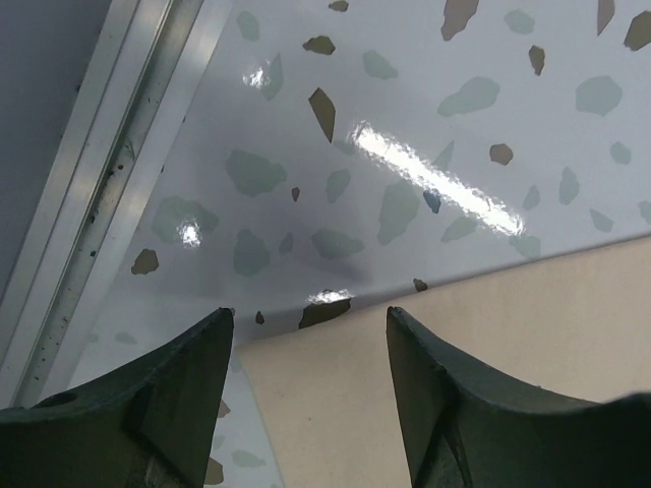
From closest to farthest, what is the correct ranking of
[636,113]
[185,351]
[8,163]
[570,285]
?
[185,351] → [8,163] → [636,113] → [570,285]

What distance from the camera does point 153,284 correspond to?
155mm

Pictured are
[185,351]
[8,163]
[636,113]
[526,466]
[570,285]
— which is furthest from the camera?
[570,285]

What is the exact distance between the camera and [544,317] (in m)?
0.18

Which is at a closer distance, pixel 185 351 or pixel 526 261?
pixel 185 351

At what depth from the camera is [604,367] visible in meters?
0.20

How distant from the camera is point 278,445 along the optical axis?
0.618 ft

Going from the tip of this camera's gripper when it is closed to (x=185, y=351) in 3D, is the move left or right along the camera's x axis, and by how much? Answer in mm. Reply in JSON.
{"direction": "left", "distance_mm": 29}

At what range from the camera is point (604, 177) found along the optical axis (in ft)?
0.53

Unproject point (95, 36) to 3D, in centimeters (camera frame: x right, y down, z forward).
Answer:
(-7.7, -6.8, 12.7)

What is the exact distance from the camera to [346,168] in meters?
0.15

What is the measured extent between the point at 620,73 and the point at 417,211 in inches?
3.62

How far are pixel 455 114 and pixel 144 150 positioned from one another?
0.11m

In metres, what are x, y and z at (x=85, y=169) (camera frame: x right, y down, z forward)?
(-0.087, -0.028, 0.140)

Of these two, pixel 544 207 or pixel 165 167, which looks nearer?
pixel 165 167

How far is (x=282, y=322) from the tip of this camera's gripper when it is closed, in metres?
0.02

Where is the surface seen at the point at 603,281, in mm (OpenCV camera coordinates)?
(124, 15, 179)

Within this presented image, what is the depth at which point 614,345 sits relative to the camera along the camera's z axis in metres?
0.19

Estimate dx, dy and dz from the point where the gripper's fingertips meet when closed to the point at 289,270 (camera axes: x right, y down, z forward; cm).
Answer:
(-0.9, -1.5, 1.2)

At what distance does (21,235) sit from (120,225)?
0.116 ft

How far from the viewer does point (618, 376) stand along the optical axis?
0.20 meters

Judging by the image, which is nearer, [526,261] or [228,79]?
[228,79]

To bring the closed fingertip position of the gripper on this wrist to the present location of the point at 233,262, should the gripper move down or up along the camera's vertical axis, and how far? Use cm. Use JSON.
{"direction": "up", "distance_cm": 1.8}

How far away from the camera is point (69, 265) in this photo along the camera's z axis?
15.0 cm

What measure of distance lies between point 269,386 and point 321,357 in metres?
0.03

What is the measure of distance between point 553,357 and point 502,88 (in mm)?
128

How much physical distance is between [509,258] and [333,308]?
0.08 m
